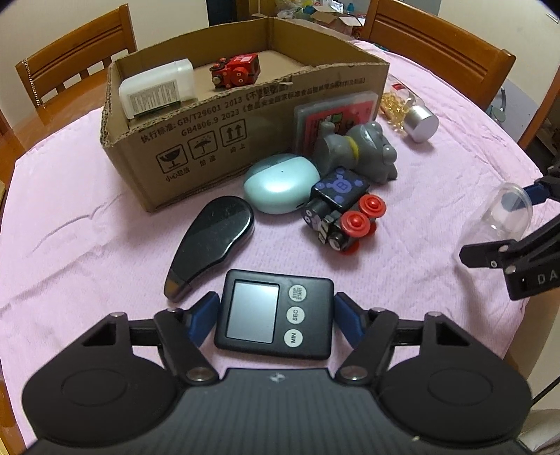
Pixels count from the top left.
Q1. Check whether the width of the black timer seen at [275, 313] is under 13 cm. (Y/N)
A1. Y

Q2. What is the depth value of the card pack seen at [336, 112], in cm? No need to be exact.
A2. approx. 19 cm

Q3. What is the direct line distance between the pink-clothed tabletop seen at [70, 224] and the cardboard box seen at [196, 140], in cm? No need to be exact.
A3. approx. 15 cm

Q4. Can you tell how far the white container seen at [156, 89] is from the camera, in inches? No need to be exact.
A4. approx. 8 in

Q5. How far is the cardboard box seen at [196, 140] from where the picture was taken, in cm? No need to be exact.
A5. approx. 16 cm

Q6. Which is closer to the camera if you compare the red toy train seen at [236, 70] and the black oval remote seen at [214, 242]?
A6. the black oval remote

